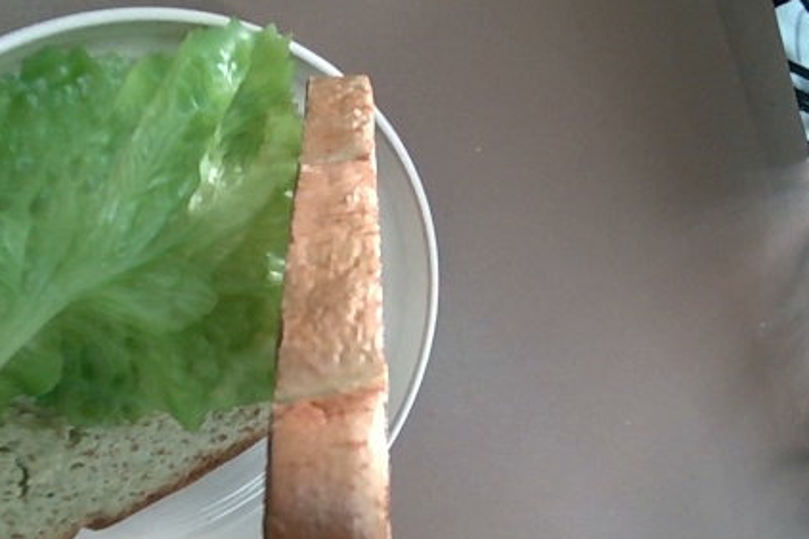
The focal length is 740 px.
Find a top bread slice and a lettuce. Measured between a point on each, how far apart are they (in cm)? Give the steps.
Top bread slice: pixel (327, 474), depth: about 11.1 cm
Lettuce: pixel (106, 192), depth: about 18.9 cm
Gap across the image: about 8.3 cm
Depth gap = 18.9 - 11.1 = 7.8 cm
Straight-line distance = sqrt(gap across the image^2 + depth gap^2) = sqrt(8.3^2 + 7.8^2) = 11.4 cm
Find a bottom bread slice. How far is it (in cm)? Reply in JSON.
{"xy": [43, 478], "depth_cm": 22.0}
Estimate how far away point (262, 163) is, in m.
0.21
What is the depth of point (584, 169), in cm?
35.4
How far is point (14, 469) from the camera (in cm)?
21.4
